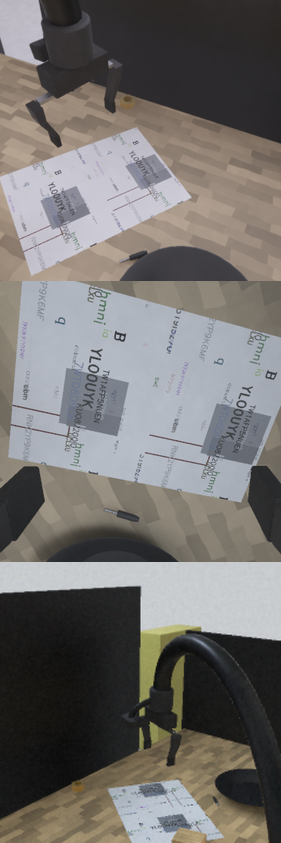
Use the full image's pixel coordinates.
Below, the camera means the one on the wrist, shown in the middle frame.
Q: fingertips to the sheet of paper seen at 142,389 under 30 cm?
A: Yes.
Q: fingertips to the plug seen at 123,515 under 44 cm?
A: Yes.
